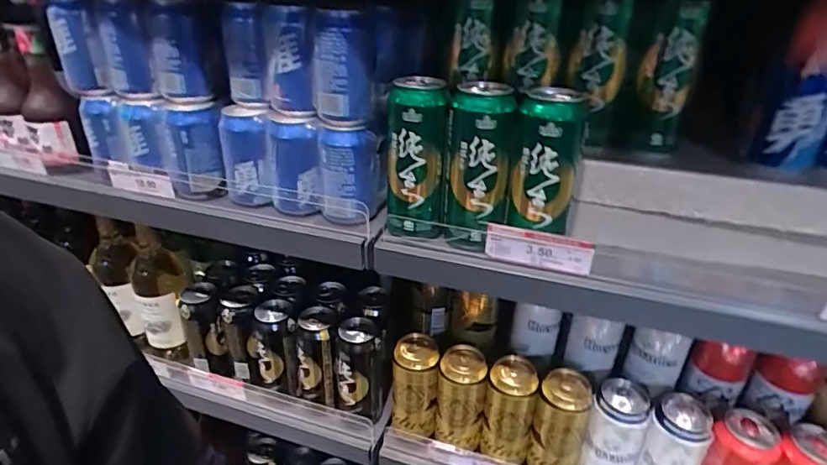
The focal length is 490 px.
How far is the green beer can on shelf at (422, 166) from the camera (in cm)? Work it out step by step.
Edges: (419, 76), (409, 235)
True span ≈ 17.0 cm
Span in pixels = √((419 − 409)² + (235 − 76)²) = 159 px
Depth = focal length × true span / span in pixels = 490 × 17.0 / 159 = 52.4 cm
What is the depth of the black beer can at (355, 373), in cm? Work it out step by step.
Edges: (356, 316), (360, 415)
True span ≈ 14.9 cm
Span in pixels = √((360 − 356)² + (415 − 316)²) = 99 px
Depth = focal length × true span / span in pixels = 490 × 14.9 / 99 = 73.7 cm
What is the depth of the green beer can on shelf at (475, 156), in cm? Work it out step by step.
Edges: (486, 81), (468, 249)
True span ≈ 17.3 cm
Span in pixels = √((486 − 468)² + (249 − 81)²) = 169 px
Depth = focal length × true span / span in pixels = 490 × 17.3 / 169 = 50.2 cm
